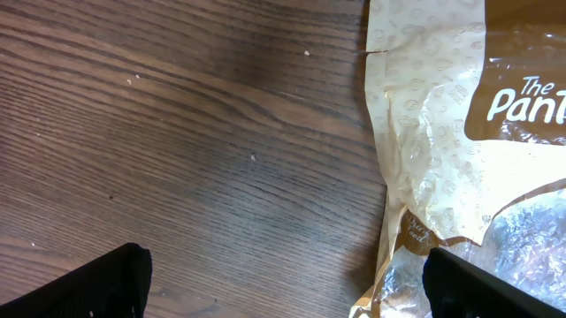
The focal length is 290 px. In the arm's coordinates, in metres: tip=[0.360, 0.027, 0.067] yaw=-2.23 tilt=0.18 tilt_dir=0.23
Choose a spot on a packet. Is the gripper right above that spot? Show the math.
Packet: at (466, 84)
Spot straight below the gripper: (299, 174)
Offset right in the picture ≈ 0.067 m
Offset up in the picture ≈ 0.054 m
Picture right, in the arm's axes = (cos(yaw), sin(yaw)) = (cos(-2.23), sin(-2.23)) = (-0.612, -0.790)
Picture up, in the arm's axes = (-sin(yaw), cos(yaw)) = (0.790, -0.612)
Move = offset right * picture right + offset up * picture up = 0.067 * (-0.612, -0.790) + 0.054 * (0.790, -0.612) = (0.002, -0.086) m
New position = tip + move = (0.360, 0.027) + (0.002, -0.086) = (0.362, -0.059) m
Distance to move = sqrt(0.002^2 + (-0.086)^2) = 0.086 m
Lined up (within 0.02 m)? 0.086 >= 0.02, so no
